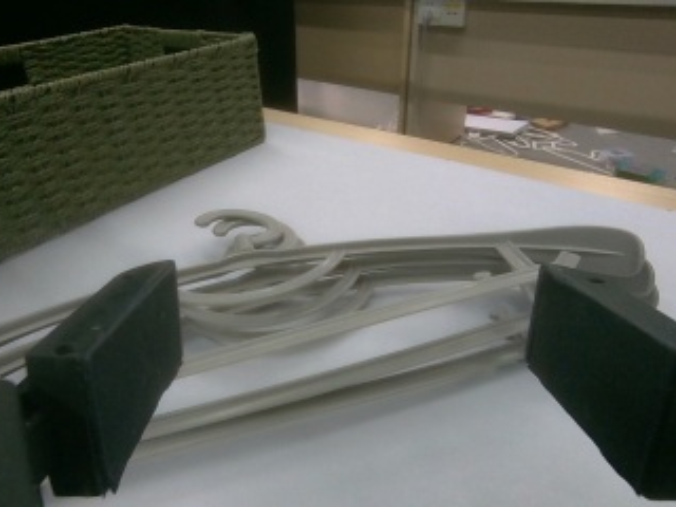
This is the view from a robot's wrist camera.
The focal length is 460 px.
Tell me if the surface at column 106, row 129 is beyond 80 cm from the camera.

no

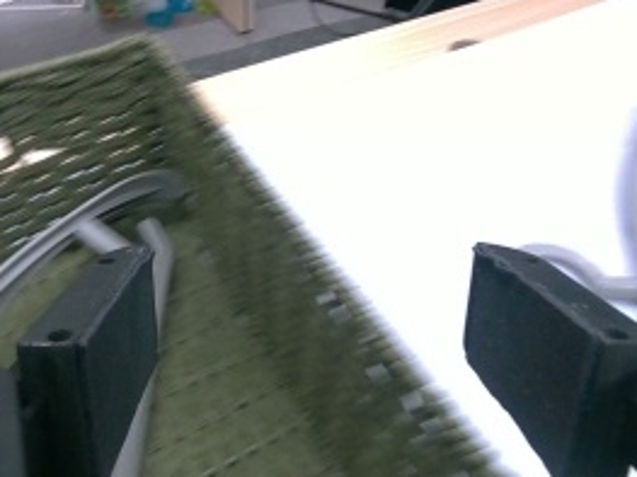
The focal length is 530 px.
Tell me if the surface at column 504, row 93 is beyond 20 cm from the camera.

yes

